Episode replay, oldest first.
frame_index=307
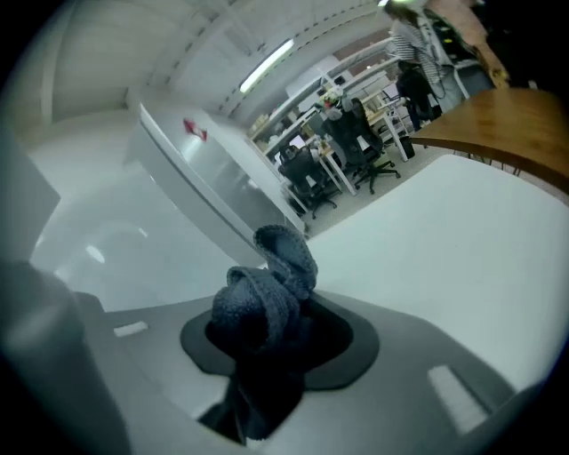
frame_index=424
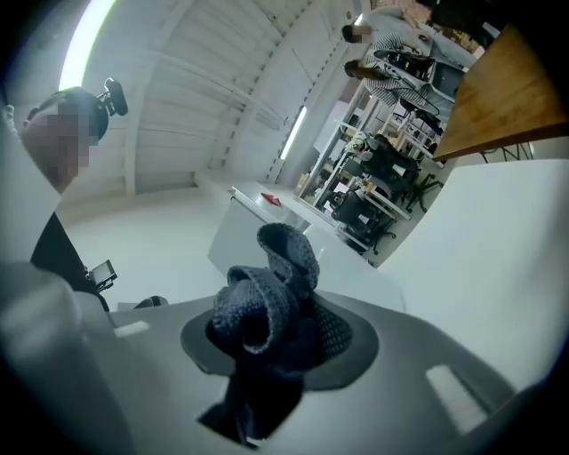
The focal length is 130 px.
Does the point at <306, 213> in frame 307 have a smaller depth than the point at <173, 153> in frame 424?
no

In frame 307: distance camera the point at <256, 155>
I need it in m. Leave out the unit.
2.47

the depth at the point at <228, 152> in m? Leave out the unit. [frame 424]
1.97

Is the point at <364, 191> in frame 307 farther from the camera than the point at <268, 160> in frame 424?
no

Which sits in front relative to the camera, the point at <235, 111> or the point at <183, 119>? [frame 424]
point at <183, 119>

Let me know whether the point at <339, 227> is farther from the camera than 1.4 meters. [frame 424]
yes

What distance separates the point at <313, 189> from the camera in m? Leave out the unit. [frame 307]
1.78

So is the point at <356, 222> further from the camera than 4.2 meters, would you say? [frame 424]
no

